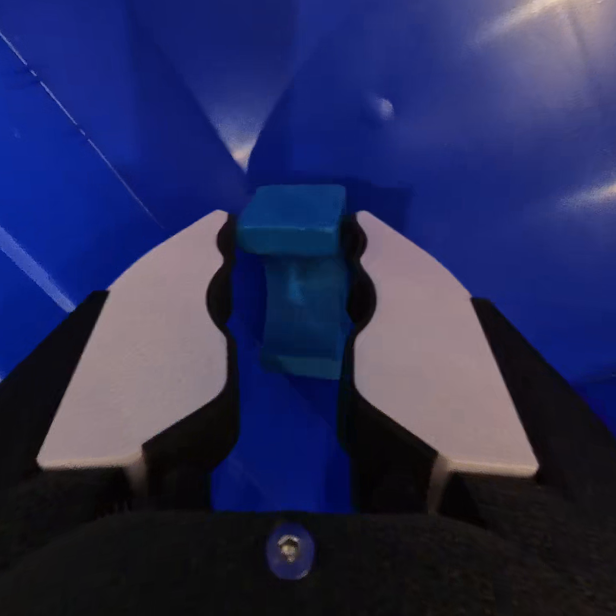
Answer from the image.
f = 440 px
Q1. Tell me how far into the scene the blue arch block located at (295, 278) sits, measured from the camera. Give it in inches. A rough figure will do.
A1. 6 in or so.

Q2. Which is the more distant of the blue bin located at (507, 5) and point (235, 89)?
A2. I'd go with point (235, 89).

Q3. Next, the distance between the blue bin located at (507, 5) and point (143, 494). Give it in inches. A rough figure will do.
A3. That's roughly 5 in.

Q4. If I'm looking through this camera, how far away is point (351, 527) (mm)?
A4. 56 mm from the camera.

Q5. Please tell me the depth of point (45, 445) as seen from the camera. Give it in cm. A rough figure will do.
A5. Point (45, 445) sits about 7 cm away.

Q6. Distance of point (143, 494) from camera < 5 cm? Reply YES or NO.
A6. NO

